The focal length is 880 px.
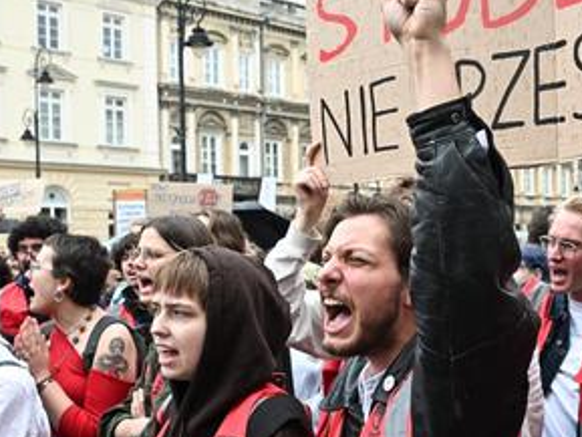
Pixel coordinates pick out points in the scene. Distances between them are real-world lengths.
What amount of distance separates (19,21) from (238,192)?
12162 mm

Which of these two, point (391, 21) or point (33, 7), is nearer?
point (391, 21)

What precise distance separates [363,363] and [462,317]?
26.2 inches

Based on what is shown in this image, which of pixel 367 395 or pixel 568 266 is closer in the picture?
pixel 367 395

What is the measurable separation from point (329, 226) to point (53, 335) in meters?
2.11

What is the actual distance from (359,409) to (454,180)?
2.34ft

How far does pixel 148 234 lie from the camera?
389 cm

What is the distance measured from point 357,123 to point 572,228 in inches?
45.0

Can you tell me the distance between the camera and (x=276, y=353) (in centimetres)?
249

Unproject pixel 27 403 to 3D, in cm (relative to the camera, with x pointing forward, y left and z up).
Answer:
(266, 79, -56)

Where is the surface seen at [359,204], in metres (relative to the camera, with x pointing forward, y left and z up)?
(2.24, -0.18, 0.04)

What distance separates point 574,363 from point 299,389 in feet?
3.97

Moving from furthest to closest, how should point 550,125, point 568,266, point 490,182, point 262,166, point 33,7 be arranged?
point 262,166
point 33,7
point 568,266
point 550,125
point 490,182

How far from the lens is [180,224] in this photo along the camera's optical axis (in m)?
3.88

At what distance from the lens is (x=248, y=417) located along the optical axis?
7.09 ft

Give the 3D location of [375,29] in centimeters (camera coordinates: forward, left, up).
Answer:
(292, -28, 63)

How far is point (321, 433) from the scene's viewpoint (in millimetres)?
2264

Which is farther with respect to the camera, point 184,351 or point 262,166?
point 262,166

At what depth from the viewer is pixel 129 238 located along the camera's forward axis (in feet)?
19.1

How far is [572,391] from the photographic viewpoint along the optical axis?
3352 mm

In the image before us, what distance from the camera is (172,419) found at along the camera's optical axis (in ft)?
8.00

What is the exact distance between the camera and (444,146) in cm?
166

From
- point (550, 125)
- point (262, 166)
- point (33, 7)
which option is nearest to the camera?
point (550, 125)
